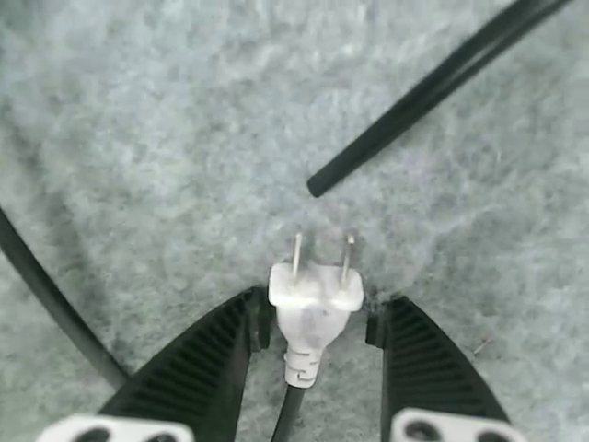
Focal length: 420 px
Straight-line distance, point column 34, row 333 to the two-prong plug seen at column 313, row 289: 7.7 centimetres.
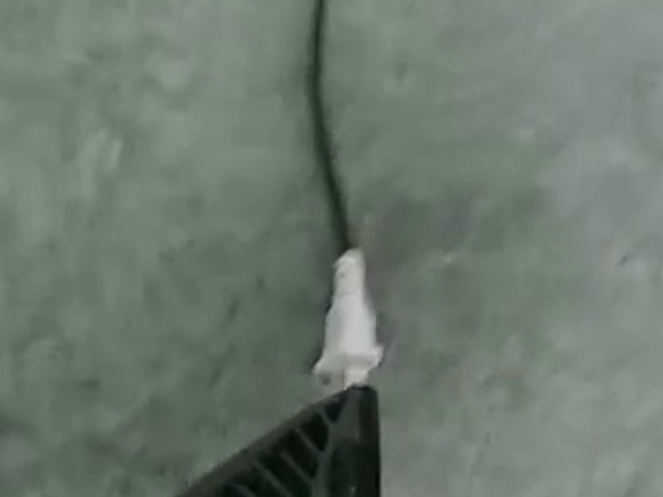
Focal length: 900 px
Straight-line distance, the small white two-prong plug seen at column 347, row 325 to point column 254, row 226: 4.3 centimetres.
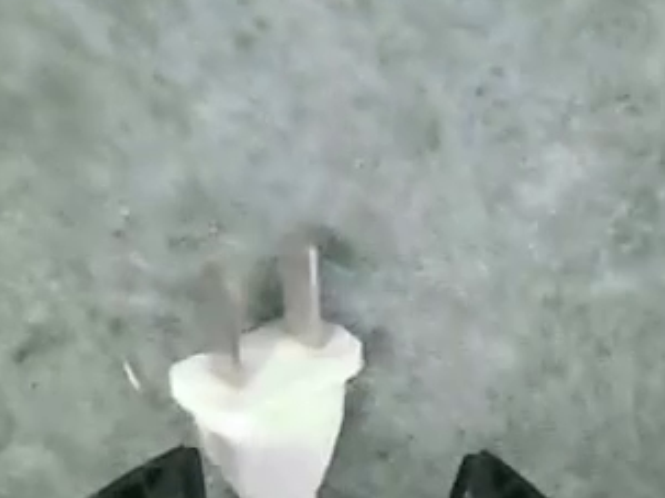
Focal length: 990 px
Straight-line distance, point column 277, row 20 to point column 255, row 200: 2.4 centimetres.
